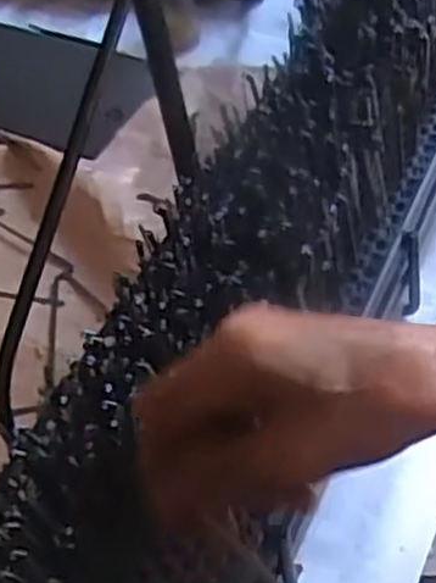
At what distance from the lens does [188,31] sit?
85.6cm

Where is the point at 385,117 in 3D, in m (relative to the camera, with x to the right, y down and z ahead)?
(0.104, -0.107, 0.530)

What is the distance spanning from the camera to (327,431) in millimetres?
306

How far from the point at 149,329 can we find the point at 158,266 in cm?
4.7

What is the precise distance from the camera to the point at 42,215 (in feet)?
2.398

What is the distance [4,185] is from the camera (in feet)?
2.477

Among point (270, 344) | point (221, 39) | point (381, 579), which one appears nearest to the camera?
point (270, 344)

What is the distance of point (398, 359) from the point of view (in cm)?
30.6

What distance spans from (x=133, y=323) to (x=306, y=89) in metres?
0.202

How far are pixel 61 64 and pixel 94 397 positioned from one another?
1.861ft

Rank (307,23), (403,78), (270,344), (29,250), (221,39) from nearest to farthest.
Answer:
(270,344) → (403,78) → (307,23) → (29,250) → (221,39)

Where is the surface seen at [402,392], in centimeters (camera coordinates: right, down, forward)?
(6.6, 3.6, 30.3)

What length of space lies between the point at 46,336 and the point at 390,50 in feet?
1.025

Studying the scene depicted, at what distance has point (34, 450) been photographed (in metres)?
0.404

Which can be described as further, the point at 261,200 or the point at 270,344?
the point at 261,200

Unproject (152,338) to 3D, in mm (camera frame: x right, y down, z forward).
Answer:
(-32, 24, 436)

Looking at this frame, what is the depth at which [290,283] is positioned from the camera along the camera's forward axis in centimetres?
45.2

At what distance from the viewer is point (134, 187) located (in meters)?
0.720

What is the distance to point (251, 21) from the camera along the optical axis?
848 millimetres

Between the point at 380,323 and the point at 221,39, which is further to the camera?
the point at 221,39

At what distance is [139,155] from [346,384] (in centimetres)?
49.6

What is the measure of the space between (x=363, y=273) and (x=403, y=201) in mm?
64

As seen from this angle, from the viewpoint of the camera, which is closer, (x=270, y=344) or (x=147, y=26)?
(x=270, y=344)
